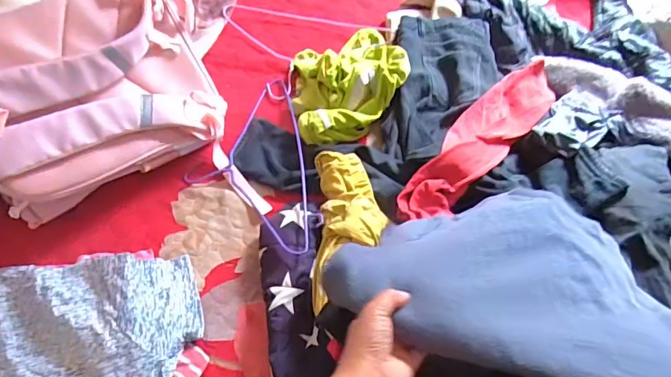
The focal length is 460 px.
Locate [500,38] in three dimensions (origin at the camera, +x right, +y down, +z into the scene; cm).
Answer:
(34.7, -31.4, 95.6)

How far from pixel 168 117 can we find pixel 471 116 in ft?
1.811

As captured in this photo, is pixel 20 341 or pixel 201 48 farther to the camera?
pixel 201 48

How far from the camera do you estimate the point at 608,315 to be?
486 millimetres

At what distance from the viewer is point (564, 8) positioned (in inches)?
43.62

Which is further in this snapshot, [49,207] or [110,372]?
[49,207]

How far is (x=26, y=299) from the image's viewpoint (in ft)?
2.336

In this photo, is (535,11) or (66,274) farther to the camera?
(535,11)

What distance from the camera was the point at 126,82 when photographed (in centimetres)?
78.3

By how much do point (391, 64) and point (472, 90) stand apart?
16.2 cm

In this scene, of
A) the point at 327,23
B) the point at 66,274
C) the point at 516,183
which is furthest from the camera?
the point at 327,23

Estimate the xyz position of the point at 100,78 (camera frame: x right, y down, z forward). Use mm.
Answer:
(-382, -179, 740)

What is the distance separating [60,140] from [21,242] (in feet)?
0.772

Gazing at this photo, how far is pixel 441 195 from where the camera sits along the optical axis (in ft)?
2.416

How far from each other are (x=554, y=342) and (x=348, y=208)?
0.372m

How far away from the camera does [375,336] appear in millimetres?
407

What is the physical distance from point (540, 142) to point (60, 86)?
0.818 m

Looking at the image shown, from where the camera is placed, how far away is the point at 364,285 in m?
0.458

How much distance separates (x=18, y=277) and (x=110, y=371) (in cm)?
22.0

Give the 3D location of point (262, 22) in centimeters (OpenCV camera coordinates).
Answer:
(-16.9, -38.3, 105.2)

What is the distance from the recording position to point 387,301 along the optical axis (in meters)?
0.429

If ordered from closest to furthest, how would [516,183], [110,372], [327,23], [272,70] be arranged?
[110,372] → [516,183] → [272,70] → [327,23]

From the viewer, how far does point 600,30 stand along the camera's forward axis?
995 millimetres
